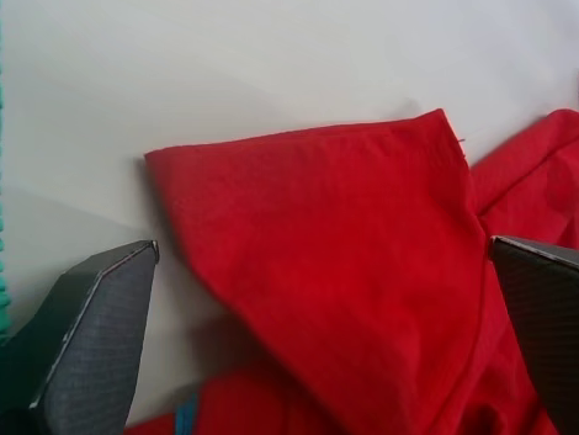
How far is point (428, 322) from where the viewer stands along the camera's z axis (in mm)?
140

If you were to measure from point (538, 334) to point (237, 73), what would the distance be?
8.6 cm

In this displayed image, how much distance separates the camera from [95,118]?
9.5cm

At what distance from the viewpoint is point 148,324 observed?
99 mm

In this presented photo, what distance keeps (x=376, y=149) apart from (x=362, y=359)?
59 millimetres

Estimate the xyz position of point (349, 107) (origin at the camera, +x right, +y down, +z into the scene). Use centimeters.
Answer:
(1.8, -3.3, 14.6)

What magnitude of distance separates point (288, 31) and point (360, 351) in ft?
0.282

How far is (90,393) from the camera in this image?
0.213ft

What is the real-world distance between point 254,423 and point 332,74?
0.098 meters

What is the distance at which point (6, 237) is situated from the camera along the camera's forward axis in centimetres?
8.2

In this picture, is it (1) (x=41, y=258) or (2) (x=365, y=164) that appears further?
(2) (x=365, y=164)

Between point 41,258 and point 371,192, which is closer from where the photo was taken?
point 41,258

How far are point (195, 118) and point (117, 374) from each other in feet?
0.193

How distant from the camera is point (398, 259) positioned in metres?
0.138

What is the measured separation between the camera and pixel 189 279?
102 millimetres

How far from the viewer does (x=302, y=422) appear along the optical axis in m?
0.101

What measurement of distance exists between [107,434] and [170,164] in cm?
5.4

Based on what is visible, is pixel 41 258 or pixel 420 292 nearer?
pixel 41 258

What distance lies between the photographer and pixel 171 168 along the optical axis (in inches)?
3.99

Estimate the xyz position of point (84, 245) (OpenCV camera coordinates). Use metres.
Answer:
(-0.040, 0.006, 0.093)

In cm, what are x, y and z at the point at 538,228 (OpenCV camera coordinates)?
(10.2, 0.5, 20.2)
